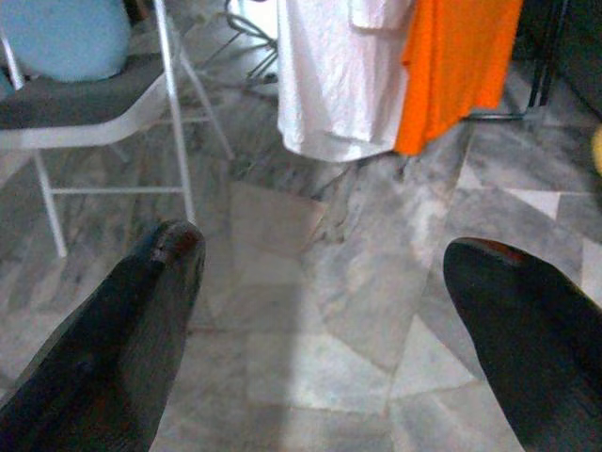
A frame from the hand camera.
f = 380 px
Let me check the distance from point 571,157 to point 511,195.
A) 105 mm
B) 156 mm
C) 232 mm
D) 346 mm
C) 232 mm

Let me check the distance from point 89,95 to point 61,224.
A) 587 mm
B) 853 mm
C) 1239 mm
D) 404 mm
D) 404 mm

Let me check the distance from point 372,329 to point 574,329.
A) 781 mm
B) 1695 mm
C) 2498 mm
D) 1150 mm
A) 781 mm

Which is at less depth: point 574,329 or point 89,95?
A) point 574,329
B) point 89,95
A) point 574,329

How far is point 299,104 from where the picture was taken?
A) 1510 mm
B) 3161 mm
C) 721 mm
C) 721 mm

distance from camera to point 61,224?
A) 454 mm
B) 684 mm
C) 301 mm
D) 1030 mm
D) 1030 mm

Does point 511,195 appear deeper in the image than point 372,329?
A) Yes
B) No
A) Yes

